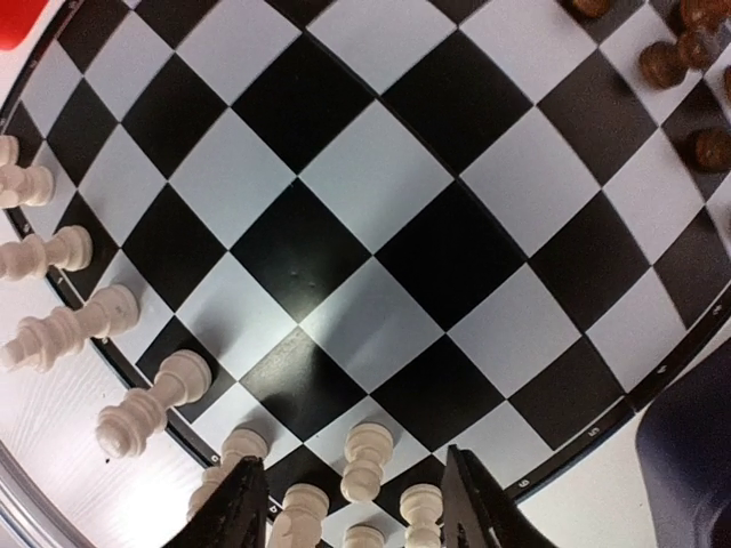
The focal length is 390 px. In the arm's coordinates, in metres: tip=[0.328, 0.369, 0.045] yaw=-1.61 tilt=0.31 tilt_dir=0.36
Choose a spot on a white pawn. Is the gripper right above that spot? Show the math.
White pawn: pixel (366, 459)
Spot straight below the gripper: (366, 419)
Gap right in the image ≈ 0.001 m
Gap up in the image ≈ -0.008 m
Image right, in the arm's axes = (cos(yaw), sin(yaw)) = (cos(-1.61), sin(-1.61)) = (-0.039, -0.999)
Image up, in the arm's axes = (-sin(yaw), cos(yaw)) = (0.999, -0.039)
Move = gap right × image right + gap up × image up = 0.001 × (-0.039, -0.999) + (-0.008) × (0.999, -0.039) = (-0.008, -0.001) m
Target = tip + move = (0.328, 0.369) + (-0.008, -0.001) = (0.320, 0.368) m
Length of the move = √((-0.008)² + (-0.001)²) = 0.008 m
Lined up (within 0.02 m)? 0.008 < 0.02, so yes
